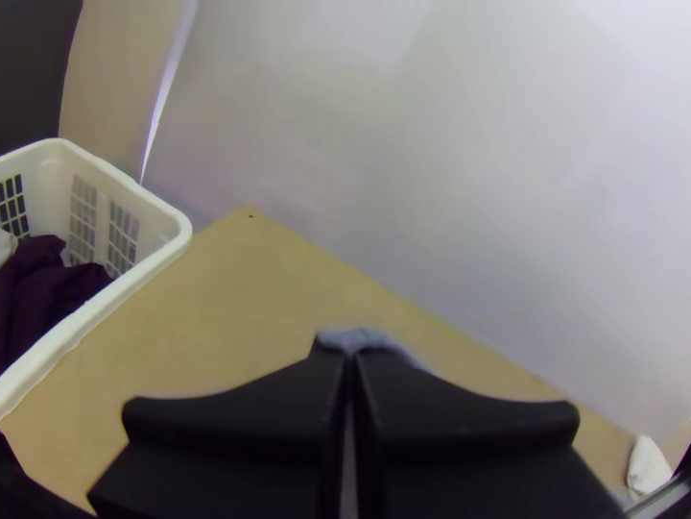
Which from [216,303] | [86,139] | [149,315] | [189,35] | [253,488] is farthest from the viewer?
[86,139]

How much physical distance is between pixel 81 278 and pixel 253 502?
52.3 centimetres

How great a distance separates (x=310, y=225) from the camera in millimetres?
643

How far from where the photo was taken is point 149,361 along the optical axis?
0.25m

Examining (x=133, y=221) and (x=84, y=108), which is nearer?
(x=133, y=221)

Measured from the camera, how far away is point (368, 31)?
46.2 centimetres

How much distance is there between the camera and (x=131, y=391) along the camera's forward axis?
0.717ft

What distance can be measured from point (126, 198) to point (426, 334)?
0.49 m

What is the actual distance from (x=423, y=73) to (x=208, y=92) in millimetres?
428

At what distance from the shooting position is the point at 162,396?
231mm

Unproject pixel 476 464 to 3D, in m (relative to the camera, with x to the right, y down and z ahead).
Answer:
(0.019, 0.029, 0.038)

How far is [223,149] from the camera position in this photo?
62.8cm

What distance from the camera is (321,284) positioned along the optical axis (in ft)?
1.47

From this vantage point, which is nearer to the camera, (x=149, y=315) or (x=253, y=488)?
(x=253, y=488)

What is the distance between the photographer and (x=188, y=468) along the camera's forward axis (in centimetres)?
3.5

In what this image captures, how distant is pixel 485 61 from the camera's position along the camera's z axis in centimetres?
43.2

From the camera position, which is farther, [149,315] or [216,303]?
[216,303]

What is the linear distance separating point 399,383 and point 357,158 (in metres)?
0.54

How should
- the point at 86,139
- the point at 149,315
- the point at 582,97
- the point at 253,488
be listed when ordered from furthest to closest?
the point at 86,139
the point at 582,97
the point at 149,315
the point at 253,488

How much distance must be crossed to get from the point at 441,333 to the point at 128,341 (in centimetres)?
42.2

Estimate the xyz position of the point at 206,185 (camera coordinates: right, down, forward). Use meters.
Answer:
(-0.306, -0.163, 0.676)

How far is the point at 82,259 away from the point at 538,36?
35.19 inches

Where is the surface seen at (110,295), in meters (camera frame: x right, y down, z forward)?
(-0.228, 0.034, 0.261)
